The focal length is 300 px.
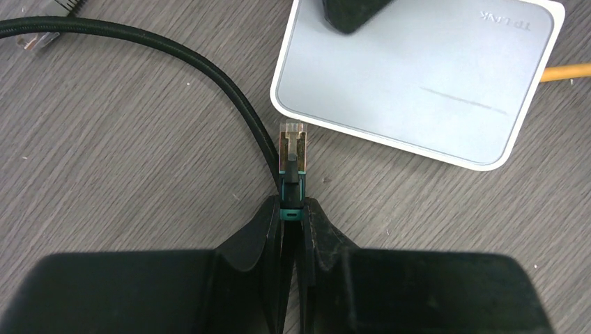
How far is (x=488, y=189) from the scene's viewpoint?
0.149m

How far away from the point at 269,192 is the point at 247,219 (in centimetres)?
1.8

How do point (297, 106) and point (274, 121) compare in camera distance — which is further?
point (274, 121)

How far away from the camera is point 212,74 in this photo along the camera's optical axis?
147 millimetres

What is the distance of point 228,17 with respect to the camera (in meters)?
0.152

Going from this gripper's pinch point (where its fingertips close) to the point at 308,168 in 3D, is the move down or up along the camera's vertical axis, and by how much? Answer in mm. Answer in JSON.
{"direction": "up", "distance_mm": 18}

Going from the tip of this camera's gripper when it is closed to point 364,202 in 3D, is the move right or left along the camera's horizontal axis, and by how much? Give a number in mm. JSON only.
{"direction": "right", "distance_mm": 38}

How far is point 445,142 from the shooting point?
122 millimetres

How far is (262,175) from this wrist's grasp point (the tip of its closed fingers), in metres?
0.020

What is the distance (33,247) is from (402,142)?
195 mm

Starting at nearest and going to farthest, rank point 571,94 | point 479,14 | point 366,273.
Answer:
point 366,273 → point 479,14 → point 571,94

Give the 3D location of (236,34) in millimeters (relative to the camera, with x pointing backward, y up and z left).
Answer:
(-152, 68, 30)

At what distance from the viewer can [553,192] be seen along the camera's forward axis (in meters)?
0.148

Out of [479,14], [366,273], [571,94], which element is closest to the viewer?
[366,273]

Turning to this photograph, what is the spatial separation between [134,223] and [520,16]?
195 millimetres

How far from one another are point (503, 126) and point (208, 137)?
0.433 ft

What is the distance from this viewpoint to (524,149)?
14.8 cm

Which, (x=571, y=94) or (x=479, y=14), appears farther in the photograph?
(x=571, y=94)

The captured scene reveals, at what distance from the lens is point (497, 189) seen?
149 mm

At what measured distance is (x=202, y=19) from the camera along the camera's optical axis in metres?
0.153

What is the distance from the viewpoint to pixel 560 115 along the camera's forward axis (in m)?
0.147

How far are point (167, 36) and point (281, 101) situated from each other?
76mm

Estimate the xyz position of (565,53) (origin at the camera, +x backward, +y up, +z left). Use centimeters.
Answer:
(-14.6, 5.6, -13.2)

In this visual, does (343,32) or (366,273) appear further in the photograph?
(343,32)

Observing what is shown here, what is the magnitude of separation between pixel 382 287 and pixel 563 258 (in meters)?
0.173

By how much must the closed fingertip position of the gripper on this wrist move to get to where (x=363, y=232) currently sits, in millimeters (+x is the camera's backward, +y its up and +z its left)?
(-3, -15, -38)

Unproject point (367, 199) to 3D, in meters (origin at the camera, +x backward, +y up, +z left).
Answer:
(-0.151, -0.016, -0.036)
